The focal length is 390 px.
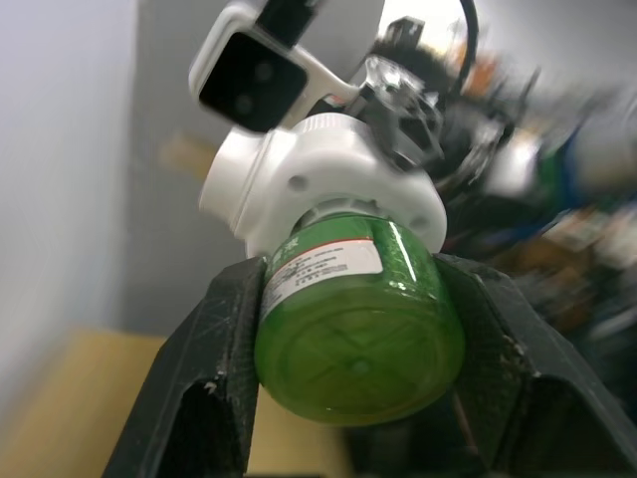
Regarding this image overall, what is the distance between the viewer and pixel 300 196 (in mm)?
112

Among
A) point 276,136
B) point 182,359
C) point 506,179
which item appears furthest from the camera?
point 506,179

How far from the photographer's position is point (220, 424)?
0.203 ft

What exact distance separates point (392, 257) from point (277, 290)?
24 mm

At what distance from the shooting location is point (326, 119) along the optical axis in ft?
0.462

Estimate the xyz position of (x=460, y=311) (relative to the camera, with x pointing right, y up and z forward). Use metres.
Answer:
(0.029, -0.015, 0.079)

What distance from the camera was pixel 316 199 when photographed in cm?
11.3

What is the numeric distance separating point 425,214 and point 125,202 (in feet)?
2.000

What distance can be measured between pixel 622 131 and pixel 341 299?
26.4 cm

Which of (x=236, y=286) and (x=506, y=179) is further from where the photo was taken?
(x=506, y=179)

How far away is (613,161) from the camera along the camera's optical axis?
244mm

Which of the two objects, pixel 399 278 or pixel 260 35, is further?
pixel 260 35

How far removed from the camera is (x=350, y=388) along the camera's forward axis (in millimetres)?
79

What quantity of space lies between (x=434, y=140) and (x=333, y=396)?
8.4 centimetres

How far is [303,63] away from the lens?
176 millimetres

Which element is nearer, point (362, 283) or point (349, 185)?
point (362, 283)

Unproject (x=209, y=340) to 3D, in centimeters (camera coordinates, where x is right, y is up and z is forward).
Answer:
(-1.8, -1.7, 6.5)

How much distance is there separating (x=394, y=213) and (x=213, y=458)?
78 mm

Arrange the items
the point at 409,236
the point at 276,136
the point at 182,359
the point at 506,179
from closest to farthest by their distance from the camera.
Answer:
the point at 182,359 → the point at 409,236 → the point at 276,136 → the point at 506,179

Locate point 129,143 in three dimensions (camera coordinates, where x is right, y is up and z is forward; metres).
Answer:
(-0.291, 0.147, 0.614)

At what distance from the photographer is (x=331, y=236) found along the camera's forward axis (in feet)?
0.274

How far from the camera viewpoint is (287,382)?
0.256 feet

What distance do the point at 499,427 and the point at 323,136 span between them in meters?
0.087
